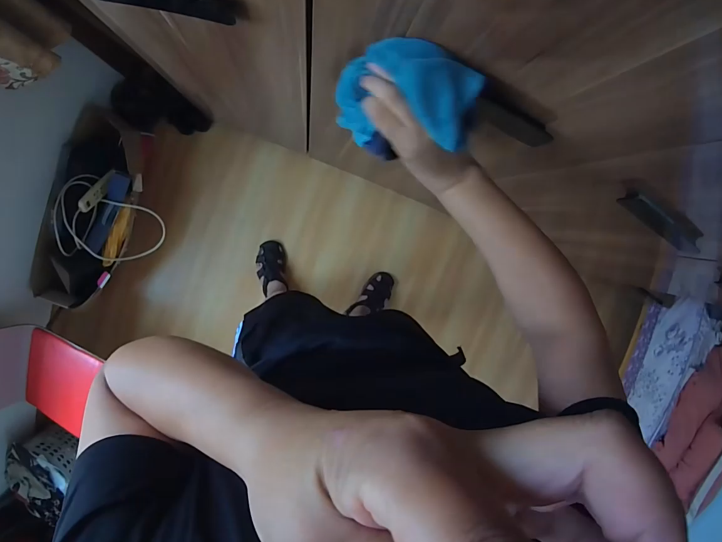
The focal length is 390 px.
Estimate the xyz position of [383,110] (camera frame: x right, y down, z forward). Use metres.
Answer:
(0.027, -0.158, 0.364)

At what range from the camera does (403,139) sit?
37.6 centimetres

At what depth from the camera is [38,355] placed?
990 mm

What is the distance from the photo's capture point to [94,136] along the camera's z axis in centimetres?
102.4

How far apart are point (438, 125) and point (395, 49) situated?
86 mm

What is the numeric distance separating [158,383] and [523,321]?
36.4 cm

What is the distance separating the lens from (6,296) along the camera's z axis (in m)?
0.86

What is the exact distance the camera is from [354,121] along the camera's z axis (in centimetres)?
41.8

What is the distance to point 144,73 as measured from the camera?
1165mm

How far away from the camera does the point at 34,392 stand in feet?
3.27

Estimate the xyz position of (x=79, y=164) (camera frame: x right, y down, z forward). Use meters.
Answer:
(-0.935, -0.347, 1.012)

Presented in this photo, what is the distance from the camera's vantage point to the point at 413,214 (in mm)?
1548

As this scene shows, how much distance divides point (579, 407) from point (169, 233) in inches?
58.50

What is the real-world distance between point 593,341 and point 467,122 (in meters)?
0.26

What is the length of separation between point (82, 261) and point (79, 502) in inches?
48.19

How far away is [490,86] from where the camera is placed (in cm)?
36.5

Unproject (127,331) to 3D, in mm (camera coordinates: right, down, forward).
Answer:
(-979, 283, 1423)
